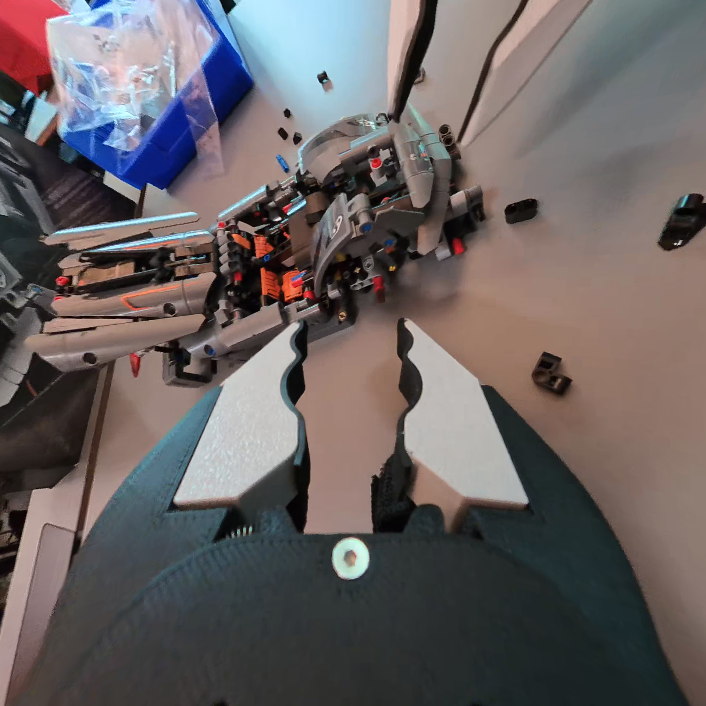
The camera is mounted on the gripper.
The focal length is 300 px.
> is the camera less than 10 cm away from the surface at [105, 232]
No.
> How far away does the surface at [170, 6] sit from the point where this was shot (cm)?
Somewhere near 28.3 cm.
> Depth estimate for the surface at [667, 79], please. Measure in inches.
5.7 in, roughly.
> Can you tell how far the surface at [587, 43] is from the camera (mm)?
That's 168 mm.
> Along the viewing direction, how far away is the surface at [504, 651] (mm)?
About 40 mm.
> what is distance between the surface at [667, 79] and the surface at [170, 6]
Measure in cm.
It comes to 40.7 cm.
